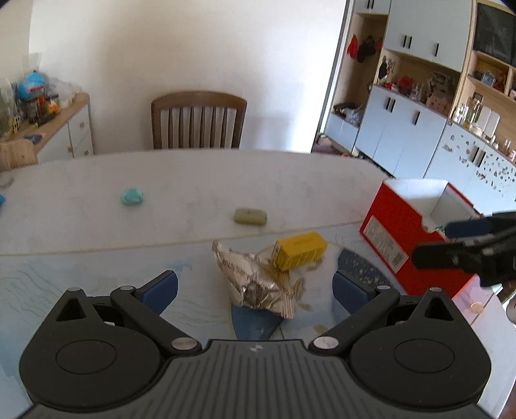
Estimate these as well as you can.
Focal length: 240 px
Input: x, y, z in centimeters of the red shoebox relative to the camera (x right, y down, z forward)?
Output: (22.5, -0.3, 29.7)
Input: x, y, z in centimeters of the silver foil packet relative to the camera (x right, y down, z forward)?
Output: (0.1, 7.1, 24.1)
